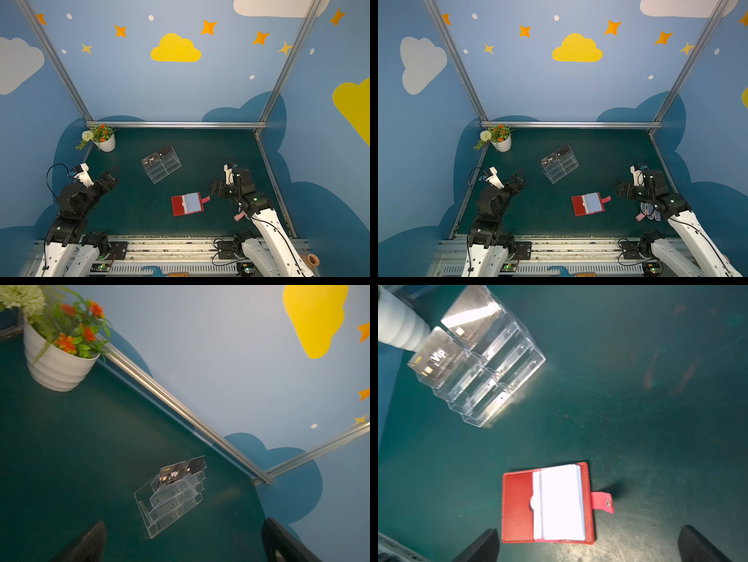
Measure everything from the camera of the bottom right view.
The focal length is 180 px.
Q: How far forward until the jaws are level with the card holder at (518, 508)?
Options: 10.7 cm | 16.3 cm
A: 16.3 cm
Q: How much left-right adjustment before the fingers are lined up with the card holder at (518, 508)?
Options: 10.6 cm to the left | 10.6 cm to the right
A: 10.6 cm to the left
